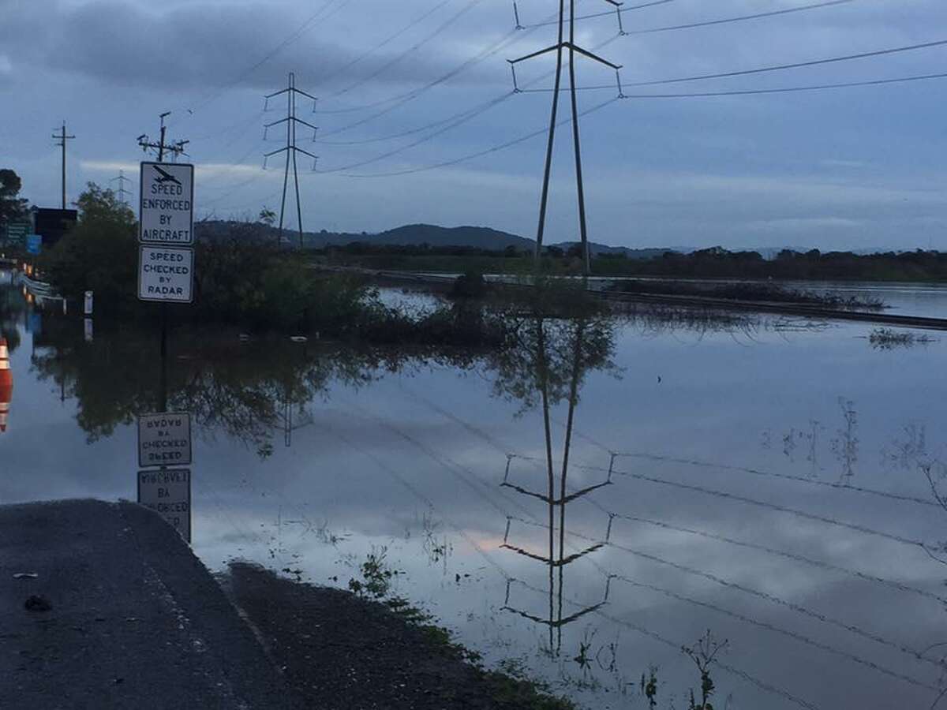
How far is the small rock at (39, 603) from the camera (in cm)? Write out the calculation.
Endpoints: (23, 605), (51, 605)
Actual size ≈ 17.6 cm
Size in the image = 51 - 23 = 28 px
Focal length ≈ 1160 px
Distance from the camera = focal length * actual size / size in the image = 1160 * 17.6 / 28 = 729.1 cm
